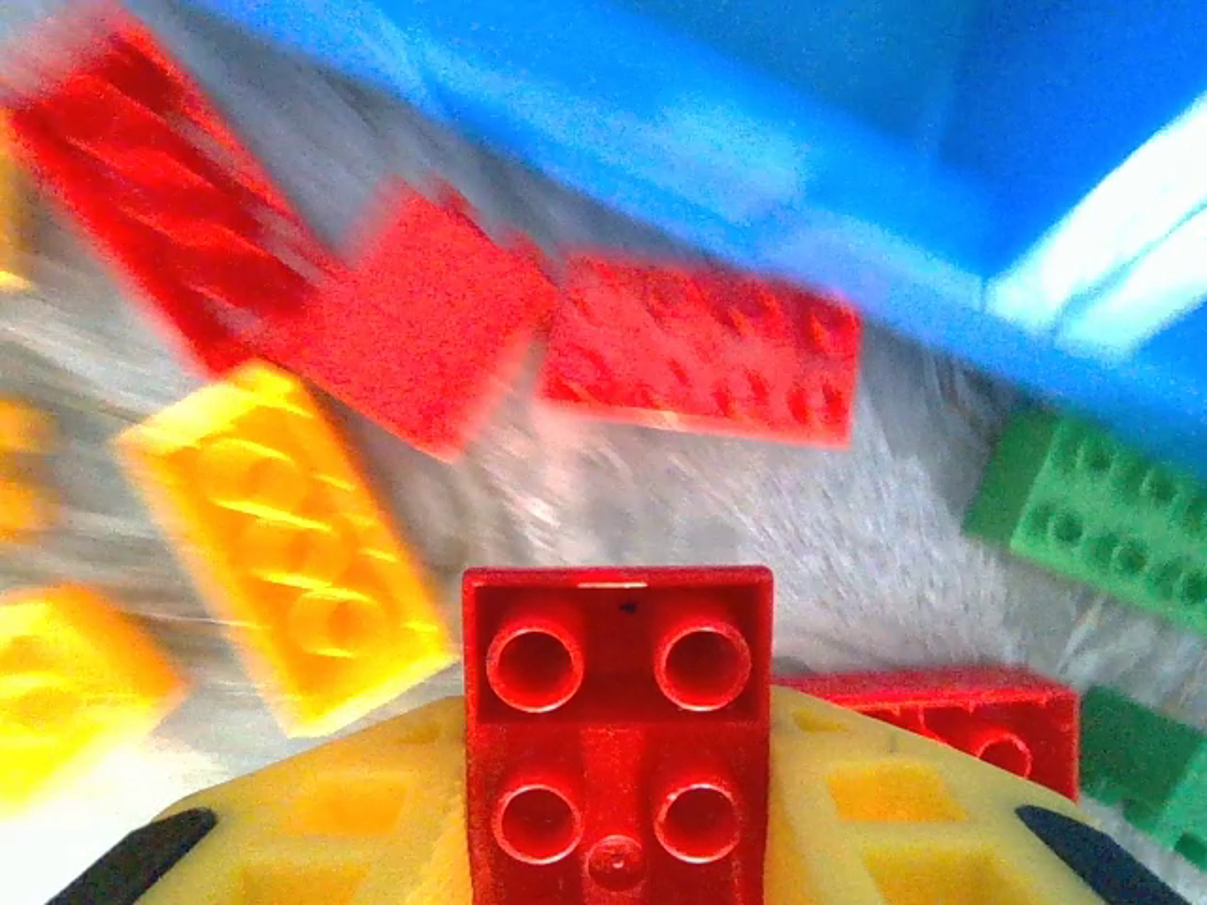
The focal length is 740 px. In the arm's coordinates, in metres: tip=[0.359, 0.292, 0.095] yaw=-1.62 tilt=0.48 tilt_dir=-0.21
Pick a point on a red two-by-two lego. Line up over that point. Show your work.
Red two-by-two lego: at (617, 724)
Where the gripper would land: (614, 732)
Gap right in the image ~ -0.002 m
Gap up in the image ~ 0.009 m
Image right, in the arm's axes = (cos(yaw), sin(yaw)) = (cos(-1.62), sin(-1.62)) = (-0.049, -0.999)
Image up, in the arm's axes = (-sin(yaw), cos(yaw)) = (0.999, -0.049)
Move = gap right * image right + gap up * image up = -0.002 * (-0.049, -0.999) + 0.009 * (0.999, -0.049) = (0.009, 0.002) m
New position = tip + move = (0.359, 0.292) + (0.009, 0.002) = (0.368, 0.294) m
Length of the move = sqrt(0.009**2 + 0.002**2) = 0.009 m
Lined up before moving (within 0.02 m)? 0.009 < 0.02, so yes
